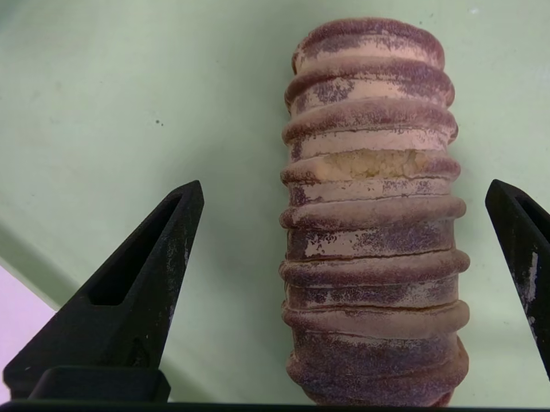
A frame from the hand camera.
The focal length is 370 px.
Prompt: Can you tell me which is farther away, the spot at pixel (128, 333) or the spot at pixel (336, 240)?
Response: the spot at pixel (336, 240)

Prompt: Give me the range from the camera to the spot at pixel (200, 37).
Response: roughly 17.6cm

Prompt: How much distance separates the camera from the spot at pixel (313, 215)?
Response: roughly 12.4cm

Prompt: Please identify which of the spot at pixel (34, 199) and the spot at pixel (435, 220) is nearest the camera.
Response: the spot at pixel (435, 220)

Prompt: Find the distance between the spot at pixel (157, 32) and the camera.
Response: roughly 17.8cm

